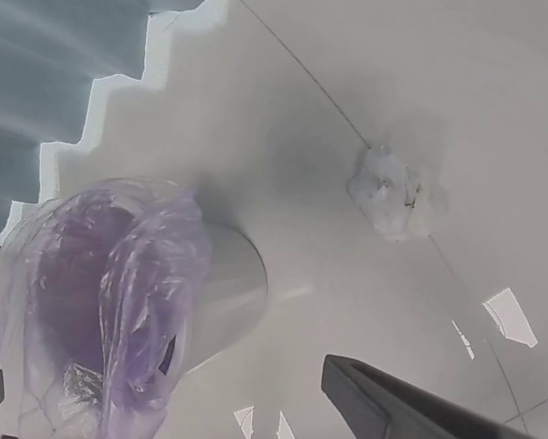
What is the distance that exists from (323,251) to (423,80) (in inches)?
9.76

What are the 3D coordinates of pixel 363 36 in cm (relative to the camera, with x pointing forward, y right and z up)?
(44.6, 13.1, 23.9)

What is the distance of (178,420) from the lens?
0.518m

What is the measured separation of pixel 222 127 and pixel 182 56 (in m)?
0.159

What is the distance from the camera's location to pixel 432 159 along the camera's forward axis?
0.421 m

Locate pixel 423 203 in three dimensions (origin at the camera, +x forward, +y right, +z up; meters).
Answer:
(0.378, 0.161, 0.015)

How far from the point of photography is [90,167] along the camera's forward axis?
626mm

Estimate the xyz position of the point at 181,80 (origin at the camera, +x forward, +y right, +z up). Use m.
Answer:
(0.550, -0.149, 0.237)

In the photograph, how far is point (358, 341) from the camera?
1.418ft

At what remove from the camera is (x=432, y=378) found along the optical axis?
39.6cm

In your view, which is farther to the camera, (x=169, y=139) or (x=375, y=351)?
(x=169, y=139)

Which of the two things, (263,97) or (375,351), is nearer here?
(375,351)

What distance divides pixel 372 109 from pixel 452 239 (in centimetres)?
18.3

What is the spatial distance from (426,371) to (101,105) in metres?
0.701

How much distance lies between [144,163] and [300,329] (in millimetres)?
373

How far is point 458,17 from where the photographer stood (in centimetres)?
40.2

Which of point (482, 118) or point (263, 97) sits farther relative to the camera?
point (263, 97)

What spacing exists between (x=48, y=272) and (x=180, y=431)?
0.373 metres

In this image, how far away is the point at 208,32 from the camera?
1.743 ft

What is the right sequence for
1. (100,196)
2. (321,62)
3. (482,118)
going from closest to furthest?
(100,196) → (482,118) → (321,62)

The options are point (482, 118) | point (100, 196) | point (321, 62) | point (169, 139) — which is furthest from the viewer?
point (169, 139)

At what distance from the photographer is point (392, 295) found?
423 mm

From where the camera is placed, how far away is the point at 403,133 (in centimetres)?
43.2
